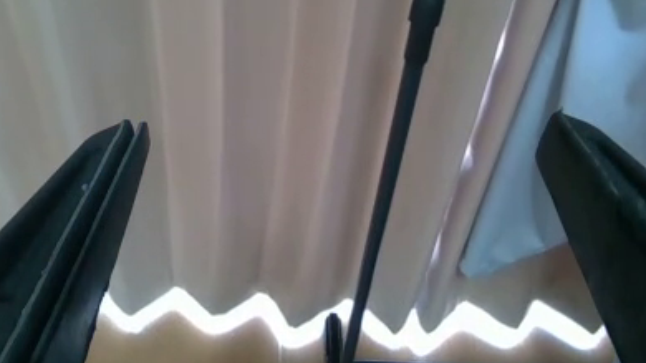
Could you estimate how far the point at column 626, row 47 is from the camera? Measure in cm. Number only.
68.5
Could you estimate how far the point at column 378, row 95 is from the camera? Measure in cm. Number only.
85.4
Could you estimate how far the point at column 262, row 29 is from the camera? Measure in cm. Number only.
76.4
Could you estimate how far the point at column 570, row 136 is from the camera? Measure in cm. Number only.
15.0
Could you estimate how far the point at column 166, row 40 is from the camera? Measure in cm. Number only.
78.3
